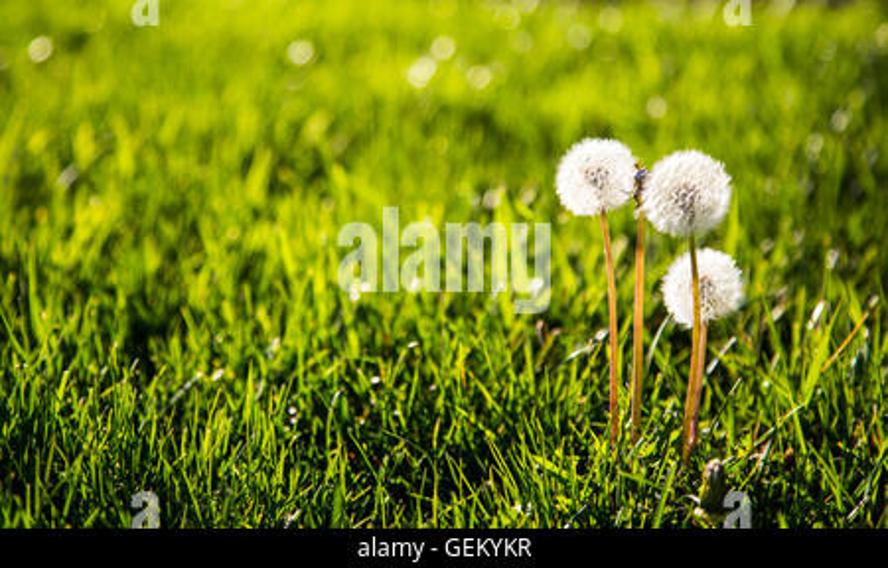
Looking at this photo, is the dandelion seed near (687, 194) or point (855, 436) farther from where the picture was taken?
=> Point (855, 436)
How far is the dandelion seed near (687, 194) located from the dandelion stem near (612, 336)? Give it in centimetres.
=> 7.9 centimetres
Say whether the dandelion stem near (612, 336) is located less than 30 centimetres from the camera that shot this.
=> No
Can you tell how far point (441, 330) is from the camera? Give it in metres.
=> 0.771 metres
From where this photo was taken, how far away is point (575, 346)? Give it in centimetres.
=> 76.3 centimetres
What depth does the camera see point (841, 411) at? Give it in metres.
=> 0.678 metres
